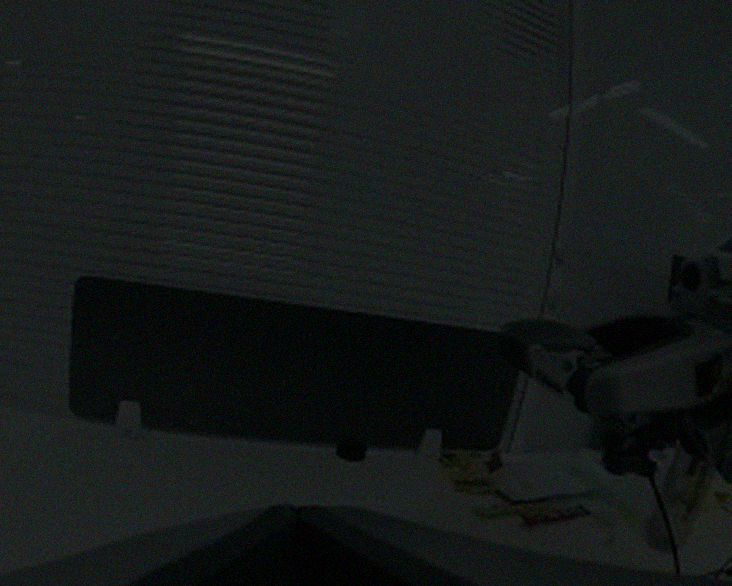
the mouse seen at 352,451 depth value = 0.71 metres
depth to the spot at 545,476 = 0.73 metres
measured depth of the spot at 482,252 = 0.80 metres
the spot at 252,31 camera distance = 0.63 metres
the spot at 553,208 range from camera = 0.84 metres
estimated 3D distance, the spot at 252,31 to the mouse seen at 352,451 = 0.75 metres
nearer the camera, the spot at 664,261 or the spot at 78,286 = the spot at 78,286
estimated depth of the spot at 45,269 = 0.56 metres
